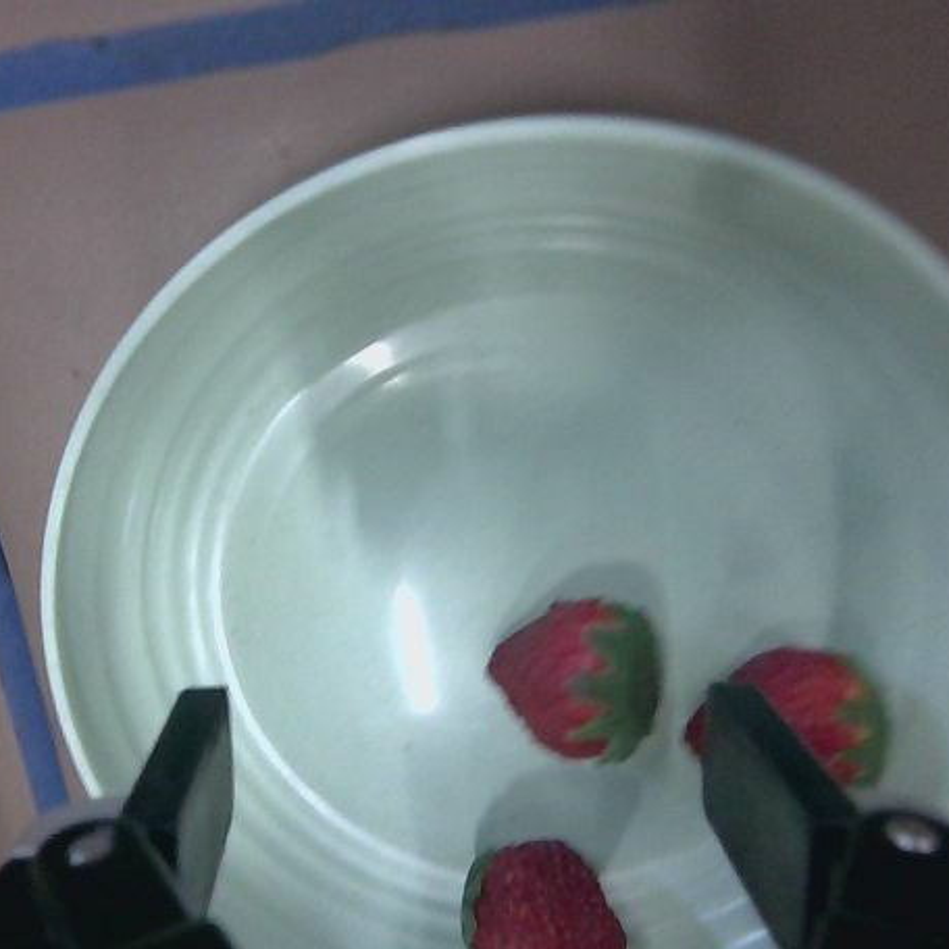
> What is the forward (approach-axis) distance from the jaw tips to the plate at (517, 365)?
42 millimeters
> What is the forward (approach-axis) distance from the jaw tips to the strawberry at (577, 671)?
26 millimeters
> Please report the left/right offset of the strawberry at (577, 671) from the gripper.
right 22 millimeters
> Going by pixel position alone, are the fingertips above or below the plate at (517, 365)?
below
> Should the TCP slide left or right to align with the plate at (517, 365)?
right
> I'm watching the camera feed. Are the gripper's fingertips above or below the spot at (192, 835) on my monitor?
above
